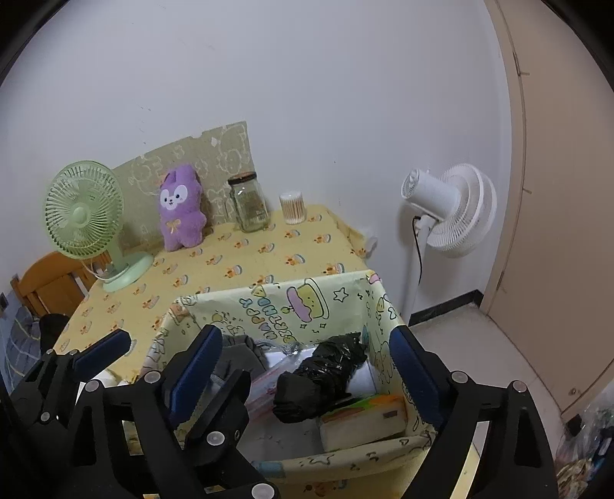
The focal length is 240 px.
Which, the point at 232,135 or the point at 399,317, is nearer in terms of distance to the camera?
the point at 399,317

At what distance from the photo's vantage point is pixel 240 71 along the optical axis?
18.11 inches

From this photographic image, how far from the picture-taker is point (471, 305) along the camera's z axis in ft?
3.737

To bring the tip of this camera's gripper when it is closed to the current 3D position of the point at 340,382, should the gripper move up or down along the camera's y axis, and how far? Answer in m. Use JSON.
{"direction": "down", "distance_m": 0.060}

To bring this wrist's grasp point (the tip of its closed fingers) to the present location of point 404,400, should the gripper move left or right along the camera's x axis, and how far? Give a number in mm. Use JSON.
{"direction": "right", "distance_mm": 62}

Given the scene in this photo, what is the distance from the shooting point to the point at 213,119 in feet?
1.712

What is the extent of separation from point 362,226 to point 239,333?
628 millimetres

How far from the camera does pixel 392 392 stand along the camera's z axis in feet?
0.475

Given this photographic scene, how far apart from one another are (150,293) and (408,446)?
500mm

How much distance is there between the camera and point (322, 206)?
26.35 inches

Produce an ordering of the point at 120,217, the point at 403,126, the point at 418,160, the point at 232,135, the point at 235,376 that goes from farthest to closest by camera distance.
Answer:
the point at 418,160
the point at 403,126
the point at 232,135
the point at 120,217
the point at 235,376

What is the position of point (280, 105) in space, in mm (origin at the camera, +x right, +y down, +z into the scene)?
(-66, -432, 535)

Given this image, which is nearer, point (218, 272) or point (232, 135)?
point (218, 272)

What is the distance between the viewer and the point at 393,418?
0.116 metres

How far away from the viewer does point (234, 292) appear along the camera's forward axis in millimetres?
210

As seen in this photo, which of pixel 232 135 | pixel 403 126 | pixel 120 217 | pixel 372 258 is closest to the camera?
pixel 120 217

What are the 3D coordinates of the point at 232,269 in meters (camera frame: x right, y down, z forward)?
(-0.140, 0.009, 0.445)

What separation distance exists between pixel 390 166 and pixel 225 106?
527mm

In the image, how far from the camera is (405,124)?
0.602 metres

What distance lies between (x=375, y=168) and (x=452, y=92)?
44.4cm

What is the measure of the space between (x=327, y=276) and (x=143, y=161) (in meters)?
0.668

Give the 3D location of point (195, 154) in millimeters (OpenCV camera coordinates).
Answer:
(-306, -310, 561)

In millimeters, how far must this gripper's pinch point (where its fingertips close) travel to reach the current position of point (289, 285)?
83

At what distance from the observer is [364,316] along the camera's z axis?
22.0 cm

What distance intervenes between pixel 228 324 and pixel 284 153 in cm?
53.6

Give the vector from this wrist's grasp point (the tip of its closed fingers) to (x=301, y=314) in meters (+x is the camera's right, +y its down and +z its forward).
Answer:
(-0.005, 0.011, 0.092)
